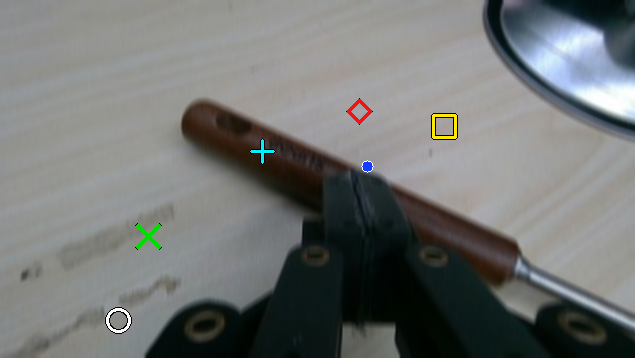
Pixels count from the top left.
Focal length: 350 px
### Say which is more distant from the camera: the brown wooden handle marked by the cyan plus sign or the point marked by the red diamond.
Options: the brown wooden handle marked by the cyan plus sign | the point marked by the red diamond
the point marked by the red diamond

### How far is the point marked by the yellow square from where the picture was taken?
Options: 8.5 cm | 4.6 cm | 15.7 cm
15.7 cm

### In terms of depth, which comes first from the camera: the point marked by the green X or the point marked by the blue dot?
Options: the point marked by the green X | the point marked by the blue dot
the point marked by the green X

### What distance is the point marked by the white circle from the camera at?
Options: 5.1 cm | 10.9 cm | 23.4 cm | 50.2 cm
10.9 cm

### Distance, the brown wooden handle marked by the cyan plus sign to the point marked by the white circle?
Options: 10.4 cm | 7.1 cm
7.1 cm

